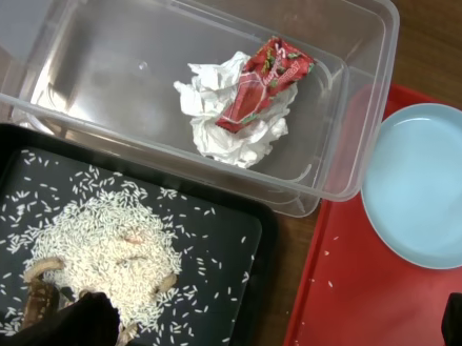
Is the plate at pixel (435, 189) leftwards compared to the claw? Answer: No
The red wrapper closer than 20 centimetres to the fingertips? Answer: No
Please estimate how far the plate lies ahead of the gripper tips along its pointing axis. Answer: 28.4 centimetres
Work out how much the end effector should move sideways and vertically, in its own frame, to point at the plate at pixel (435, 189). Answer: 18.0 centimetres to the right / 10.1 centimetres down
